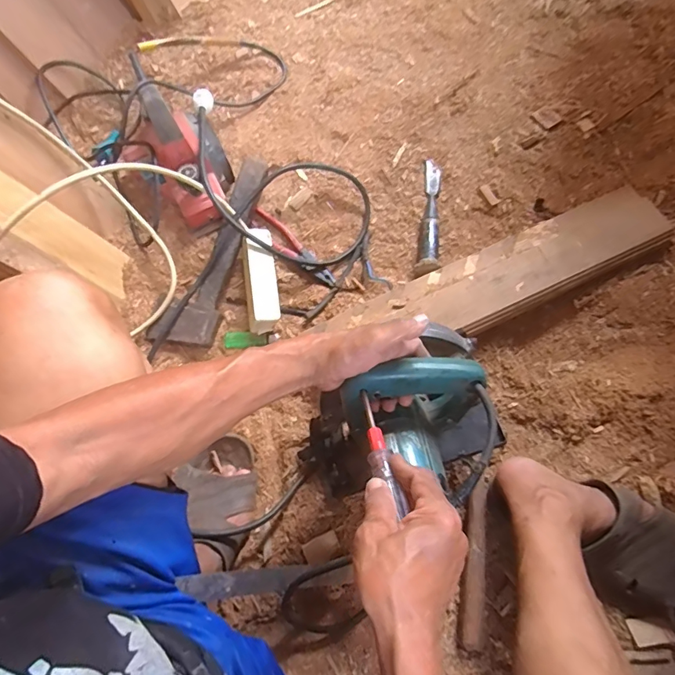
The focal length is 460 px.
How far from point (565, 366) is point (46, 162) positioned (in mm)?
838

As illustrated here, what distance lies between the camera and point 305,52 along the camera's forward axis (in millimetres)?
950

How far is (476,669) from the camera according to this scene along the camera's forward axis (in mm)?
579

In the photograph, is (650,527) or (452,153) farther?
(452,153)

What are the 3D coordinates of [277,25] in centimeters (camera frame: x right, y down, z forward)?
(-12.7, -66.3, 97.7)

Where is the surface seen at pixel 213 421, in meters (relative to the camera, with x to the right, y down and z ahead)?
(-0.110, 0.074, 0.406)

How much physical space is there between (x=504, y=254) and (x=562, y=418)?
0.267 metres

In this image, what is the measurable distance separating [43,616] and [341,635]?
0.426 metres

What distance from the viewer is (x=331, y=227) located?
2.627ft

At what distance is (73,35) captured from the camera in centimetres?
87.7

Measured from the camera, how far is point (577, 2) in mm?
1036

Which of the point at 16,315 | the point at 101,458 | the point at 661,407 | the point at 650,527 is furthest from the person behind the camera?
the point at 661,407

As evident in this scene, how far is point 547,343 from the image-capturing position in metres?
0.748

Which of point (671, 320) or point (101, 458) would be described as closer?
point (101, 458)

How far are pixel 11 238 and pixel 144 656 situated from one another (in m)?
0.516

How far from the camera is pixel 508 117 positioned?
88.9cm

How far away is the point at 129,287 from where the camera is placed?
750 millimetres

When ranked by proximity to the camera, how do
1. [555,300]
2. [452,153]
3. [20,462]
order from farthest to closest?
1. [452,153]
2. [555,300]
3. [20,462]

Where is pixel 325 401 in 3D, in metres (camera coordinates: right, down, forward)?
(-0.017, 0.088, 0.630)

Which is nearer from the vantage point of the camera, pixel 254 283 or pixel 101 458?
pixel 101 458

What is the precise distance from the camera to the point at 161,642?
0.364 meters

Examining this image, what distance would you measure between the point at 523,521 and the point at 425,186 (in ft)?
1.869

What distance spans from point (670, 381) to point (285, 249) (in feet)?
2.045
